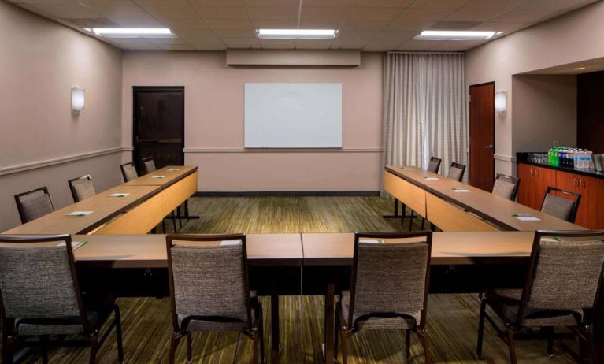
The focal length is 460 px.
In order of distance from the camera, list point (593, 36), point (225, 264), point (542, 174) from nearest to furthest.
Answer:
point (225, 264) < point (593, 36) < point (542, 174)

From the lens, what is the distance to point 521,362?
251 centimetres

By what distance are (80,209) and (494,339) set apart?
2.97 m

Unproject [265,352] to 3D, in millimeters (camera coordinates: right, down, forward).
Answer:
(-206, 969, 2625)

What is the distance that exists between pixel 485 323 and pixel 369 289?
139 cm

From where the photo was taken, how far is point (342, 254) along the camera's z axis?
2.28 m

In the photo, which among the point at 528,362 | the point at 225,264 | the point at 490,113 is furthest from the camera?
the point at 490,113

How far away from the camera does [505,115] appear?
649 cm

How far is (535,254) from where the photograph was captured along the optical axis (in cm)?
206

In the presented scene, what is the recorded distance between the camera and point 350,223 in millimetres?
6031

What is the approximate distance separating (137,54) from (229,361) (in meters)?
6.66

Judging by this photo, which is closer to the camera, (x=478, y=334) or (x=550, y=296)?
(x=550, y=296)

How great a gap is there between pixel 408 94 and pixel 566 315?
6277mm

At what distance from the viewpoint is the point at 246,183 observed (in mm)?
8234

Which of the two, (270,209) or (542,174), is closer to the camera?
(542,174)

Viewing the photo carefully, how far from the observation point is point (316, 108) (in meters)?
8.16

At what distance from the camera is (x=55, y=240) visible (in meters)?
2.01

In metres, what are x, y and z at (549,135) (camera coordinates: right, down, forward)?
(3.36, -0.63, 6.28)

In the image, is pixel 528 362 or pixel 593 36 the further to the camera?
pixel 593 36

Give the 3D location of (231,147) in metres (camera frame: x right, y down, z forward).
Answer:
(-1.25, -0.60, 8.15)

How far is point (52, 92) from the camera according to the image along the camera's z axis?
557cm

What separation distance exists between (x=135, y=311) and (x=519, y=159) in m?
5.22

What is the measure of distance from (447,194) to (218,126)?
4.92 metres
